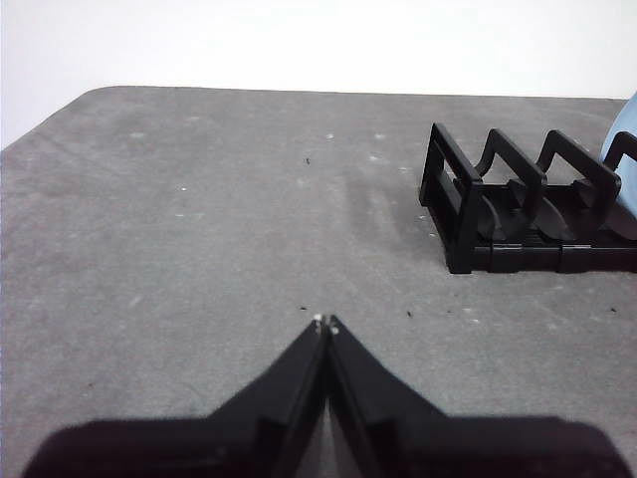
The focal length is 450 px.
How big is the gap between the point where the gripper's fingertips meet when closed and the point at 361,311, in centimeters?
18.5

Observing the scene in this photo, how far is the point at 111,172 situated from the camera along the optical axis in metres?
0.478

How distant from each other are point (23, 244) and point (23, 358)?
133mm

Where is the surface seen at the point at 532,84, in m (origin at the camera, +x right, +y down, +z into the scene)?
(0.359, -0.270, 0.790)

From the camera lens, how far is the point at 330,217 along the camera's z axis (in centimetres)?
42.0

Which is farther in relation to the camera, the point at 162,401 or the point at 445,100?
the point at 445,100

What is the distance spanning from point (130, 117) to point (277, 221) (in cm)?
35.0

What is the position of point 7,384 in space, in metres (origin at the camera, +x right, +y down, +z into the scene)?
(-0.177, 0.081, 0.251)

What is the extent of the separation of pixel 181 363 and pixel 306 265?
123 millimetres

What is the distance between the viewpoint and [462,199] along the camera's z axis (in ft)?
1.089

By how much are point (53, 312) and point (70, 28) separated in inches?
23.60

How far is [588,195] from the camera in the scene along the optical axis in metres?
0.410

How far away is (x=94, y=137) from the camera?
55.8cm

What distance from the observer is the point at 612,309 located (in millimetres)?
327

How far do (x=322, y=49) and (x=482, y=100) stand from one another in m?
0.280

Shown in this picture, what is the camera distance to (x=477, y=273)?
35.8 centimetres

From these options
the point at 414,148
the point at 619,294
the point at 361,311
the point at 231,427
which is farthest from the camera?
the point at 414,148

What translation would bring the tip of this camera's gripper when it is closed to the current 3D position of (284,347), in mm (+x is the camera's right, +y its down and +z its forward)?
(-26, 40, 150)

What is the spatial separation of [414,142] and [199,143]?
0.895 ft

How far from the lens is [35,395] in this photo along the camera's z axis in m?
0.246

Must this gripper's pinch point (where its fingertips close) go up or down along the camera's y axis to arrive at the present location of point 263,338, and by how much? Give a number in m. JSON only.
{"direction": "down", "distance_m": 0.036}

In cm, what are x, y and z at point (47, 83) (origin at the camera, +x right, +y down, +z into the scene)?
(-46.0, -25.9, 74.9)

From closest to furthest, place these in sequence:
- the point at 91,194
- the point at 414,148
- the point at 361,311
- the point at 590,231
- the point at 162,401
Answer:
the point at 162,401 < the point at 361,311 < the point at 590,231 < the point at 91,194 < the point at 414,148

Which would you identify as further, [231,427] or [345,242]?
[345,242]

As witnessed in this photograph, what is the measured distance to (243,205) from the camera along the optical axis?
0.431 metres

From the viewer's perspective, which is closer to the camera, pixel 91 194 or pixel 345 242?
pixel 345 242

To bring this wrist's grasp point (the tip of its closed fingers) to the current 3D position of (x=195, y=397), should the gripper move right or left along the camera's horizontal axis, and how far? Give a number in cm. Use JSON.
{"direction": "left", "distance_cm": 7.2}
